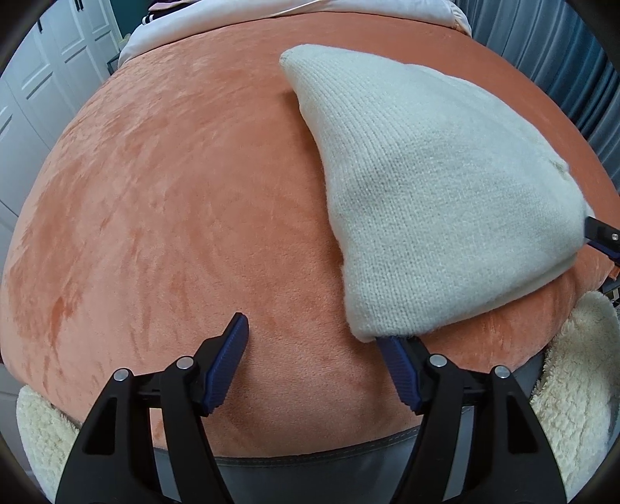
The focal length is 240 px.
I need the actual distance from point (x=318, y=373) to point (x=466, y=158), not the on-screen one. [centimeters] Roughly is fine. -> About 14 cm.
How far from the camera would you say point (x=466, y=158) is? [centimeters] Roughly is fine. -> About 10 cm.
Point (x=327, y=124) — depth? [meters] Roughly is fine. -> About 0.14 m.
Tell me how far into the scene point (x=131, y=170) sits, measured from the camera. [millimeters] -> About 194 mm.
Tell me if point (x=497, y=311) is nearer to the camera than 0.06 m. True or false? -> False.
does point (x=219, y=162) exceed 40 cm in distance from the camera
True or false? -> False.
